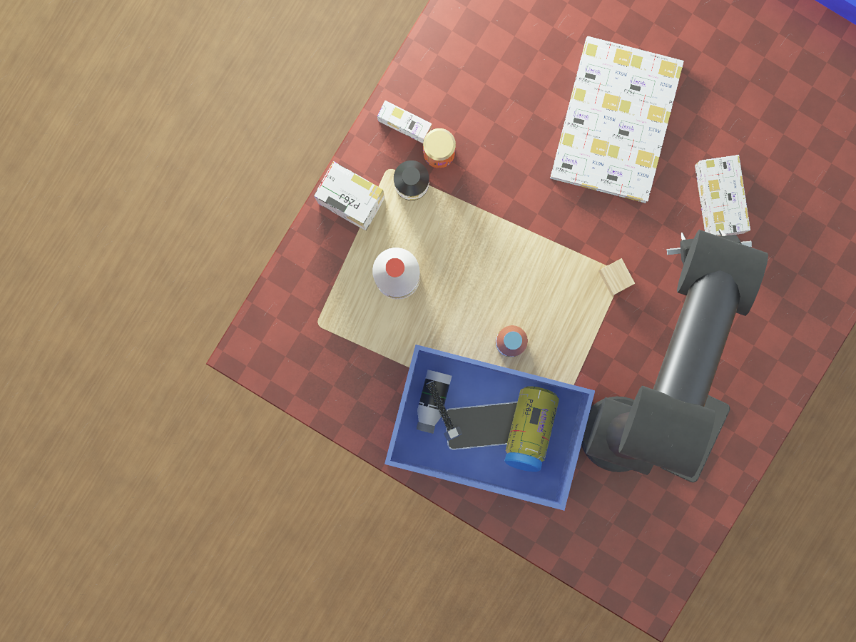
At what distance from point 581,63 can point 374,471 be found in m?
1.184

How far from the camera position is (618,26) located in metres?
3.751

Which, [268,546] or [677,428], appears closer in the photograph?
[677,428]

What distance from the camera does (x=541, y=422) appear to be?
3.648 meters

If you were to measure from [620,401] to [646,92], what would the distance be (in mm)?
523

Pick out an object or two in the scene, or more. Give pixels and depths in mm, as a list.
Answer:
- box (722, 195): 3667 mm
- bottle (511, 341): 3622 mm

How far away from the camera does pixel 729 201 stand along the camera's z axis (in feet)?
12.030

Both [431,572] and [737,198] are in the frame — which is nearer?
[737,198]

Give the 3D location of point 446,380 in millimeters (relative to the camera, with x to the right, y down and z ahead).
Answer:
(32, 100, 3692)

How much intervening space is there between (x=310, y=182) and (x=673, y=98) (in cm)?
108.8

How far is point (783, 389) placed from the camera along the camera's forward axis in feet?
12.244

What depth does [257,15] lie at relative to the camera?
15.044 ft

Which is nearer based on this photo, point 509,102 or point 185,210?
point 509,102

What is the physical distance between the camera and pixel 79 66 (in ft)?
15.033

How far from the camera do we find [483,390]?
3.728 m

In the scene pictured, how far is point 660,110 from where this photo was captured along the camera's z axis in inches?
146.11

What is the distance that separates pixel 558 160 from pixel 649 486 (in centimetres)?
57.4

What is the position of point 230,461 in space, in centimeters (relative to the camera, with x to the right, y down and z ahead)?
(-41.0, 29.2, 455.7)
